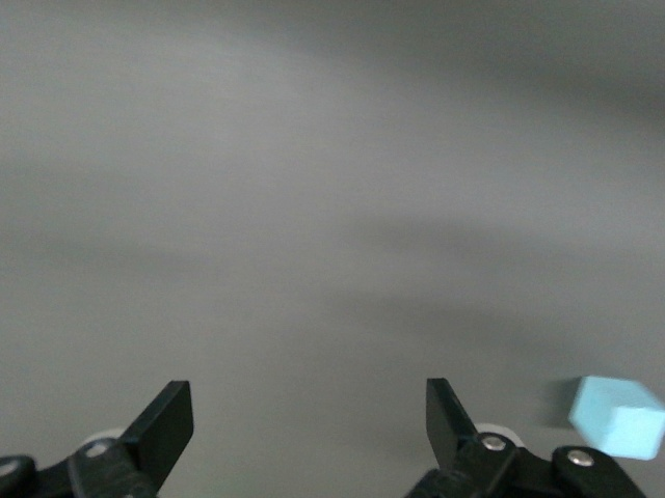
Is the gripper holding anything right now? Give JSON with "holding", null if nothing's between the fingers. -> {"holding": null}
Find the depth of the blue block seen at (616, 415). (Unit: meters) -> 0.423 meters
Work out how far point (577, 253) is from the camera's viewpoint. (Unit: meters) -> 0.429 meters
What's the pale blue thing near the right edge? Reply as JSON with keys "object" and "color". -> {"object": "block", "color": "light blue"}
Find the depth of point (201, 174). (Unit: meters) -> 0.427 meters
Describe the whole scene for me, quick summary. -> Two black gripper fingers with visible screws come in from the bottom edge, spread apart with nothing between them. A light blue block sits on the right, just beside the right finger. The rest is a plain grey surface with soft shadows.
